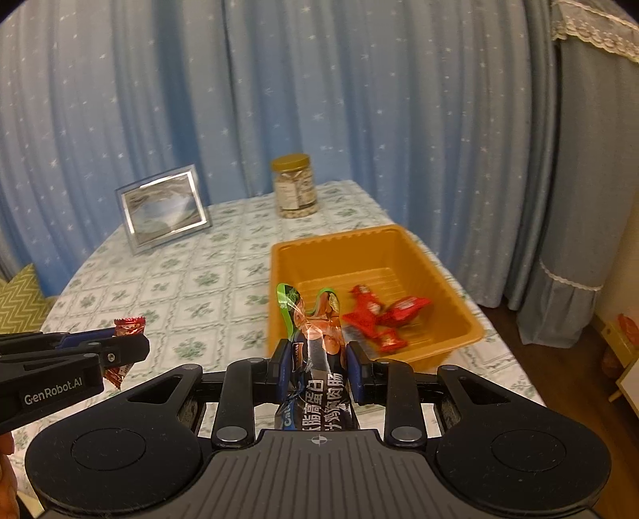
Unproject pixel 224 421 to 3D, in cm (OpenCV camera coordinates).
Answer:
(-2.1, 3.3, 6.1)

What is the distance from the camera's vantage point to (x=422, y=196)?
103.4 centimetres

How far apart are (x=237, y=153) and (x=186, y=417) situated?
912 mm

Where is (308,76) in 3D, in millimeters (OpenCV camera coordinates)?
(-29, -604, 758)

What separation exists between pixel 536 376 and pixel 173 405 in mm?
1462

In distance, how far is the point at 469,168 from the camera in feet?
3.475

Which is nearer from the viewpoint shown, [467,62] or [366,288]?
[366,288]

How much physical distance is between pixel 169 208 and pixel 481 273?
4.465 feet

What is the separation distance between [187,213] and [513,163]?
121.2cm

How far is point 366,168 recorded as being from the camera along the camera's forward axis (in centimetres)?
100.3

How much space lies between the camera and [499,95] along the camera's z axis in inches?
34.25

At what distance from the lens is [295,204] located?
69.4 centimetres

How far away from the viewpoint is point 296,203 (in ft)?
2.273

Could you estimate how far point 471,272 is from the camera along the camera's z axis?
135.1cm

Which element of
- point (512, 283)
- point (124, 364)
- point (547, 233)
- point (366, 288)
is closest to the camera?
point (124, 364)

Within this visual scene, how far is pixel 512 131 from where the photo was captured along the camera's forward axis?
0.922 m

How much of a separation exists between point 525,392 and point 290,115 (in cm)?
93.7

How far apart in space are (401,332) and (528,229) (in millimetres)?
1170

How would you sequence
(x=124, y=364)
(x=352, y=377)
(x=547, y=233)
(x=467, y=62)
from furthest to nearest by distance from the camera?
(x=547, y=233) → (x=467, y=62) → (x=124, y=364) → (x=352, y=377)

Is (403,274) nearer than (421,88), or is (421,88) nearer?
(403,274)

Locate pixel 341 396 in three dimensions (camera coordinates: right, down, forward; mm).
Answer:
(10, 49, 115)

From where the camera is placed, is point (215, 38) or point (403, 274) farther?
point (215, 38)

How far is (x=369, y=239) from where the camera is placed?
48.0cm
